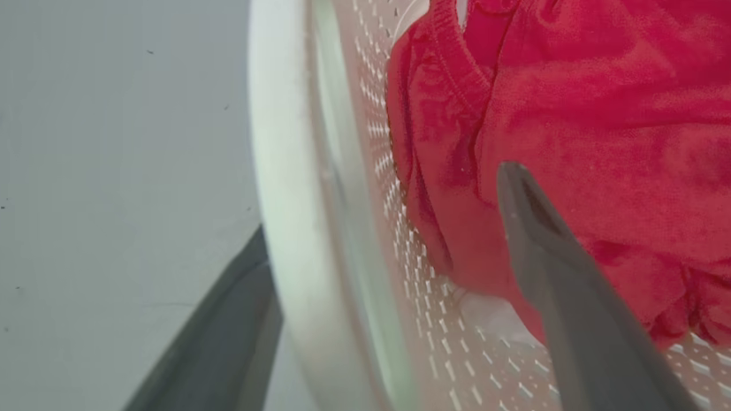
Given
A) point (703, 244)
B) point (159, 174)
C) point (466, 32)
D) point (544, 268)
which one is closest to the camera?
point (544, 268)

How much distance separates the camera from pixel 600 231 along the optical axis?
17.8cm

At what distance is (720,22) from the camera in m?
0.18

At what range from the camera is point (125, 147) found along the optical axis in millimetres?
314

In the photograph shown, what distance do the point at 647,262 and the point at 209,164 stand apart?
10.39 inches

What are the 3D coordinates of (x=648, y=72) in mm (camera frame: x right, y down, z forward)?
(131, -61, 181)

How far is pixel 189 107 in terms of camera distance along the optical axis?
30.5cm

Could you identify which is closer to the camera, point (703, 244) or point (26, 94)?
point (703, 244)

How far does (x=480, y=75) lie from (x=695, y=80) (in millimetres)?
101

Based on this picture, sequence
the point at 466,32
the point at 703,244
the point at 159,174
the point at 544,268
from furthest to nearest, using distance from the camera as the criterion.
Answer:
the point at 159,174 > the point at 466,32 > the point at 703,244 > the point at 544,268

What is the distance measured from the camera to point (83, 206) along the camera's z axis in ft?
1.05

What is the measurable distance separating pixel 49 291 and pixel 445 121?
0.29m

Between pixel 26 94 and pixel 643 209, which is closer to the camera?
pixel 643 209

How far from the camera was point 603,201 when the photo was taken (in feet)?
0.58

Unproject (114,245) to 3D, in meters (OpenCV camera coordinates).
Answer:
(-0.167, 0.025, 0.318)

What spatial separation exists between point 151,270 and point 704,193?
1.050 ft

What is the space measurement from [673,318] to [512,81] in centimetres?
13.2

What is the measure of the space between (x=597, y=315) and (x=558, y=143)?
146 mm

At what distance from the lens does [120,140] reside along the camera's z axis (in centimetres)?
31.4

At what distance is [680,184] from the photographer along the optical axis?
168mm

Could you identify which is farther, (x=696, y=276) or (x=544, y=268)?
(x=696, y=276)

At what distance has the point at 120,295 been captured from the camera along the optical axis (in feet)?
1.03

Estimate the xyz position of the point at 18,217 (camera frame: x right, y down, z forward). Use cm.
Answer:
(-23.8, 0.7, 32.8)
